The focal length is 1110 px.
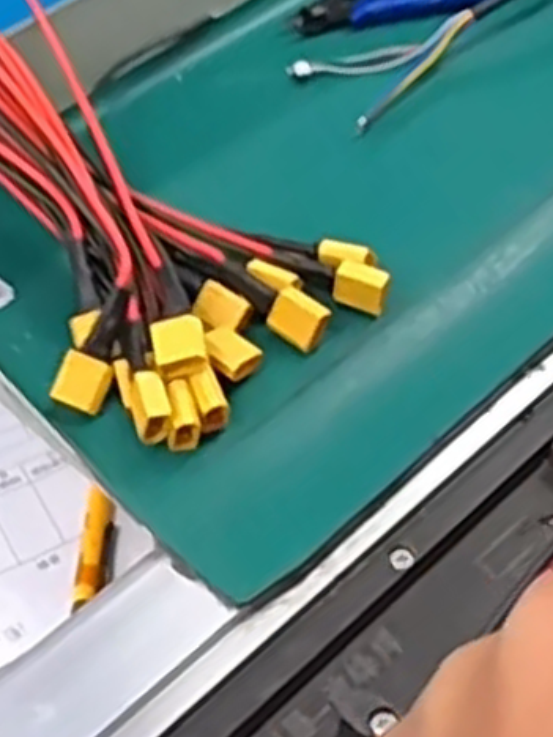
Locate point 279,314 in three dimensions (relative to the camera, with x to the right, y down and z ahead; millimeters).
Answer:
(1, -18, 373)

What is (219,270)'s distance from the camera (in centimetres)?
38.3

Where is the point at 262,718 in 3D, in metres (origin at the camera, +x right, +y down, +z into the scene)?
(-0.004, 0.096, 0.300)

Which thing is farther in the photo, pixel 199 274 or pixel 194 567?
pixel 199 274

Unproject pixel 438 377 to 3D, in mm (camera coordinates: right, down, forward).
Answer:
(55, 3, 371)

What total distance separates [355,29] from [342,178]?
9.3 centimetres

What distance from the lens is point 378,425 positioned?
0.363m

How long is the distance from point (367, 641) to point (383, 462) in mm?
61

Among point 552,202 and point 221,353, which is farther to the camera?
point 552,202

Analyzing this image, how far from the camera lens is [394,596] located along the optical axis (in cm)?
32.0

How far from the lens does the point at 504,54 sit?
1.552 feet

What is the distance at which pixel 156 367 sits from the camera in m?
0.346

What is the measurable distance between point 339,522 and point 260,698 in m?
0.064

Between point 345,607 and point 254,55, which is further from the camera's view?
point 254,55

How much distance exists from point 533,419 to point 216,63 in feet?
0.733

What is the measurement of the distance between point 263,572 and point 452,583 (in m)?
0.057

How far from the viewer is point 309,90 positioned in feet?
1.544

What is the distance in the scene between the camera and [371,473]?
0.352m

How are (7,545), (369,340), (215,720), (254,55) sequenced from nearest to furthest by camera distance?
(215,720) < (369,340) < (7,545) < (254,55)

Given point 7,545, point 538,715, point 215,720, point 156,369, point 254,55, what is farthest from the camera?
point 254,55

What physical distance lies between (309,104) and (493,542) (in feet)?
0.698

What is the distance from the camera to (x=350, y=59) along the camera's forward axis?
1.565ft

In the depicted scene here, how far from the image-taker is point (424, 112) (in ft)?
1.486
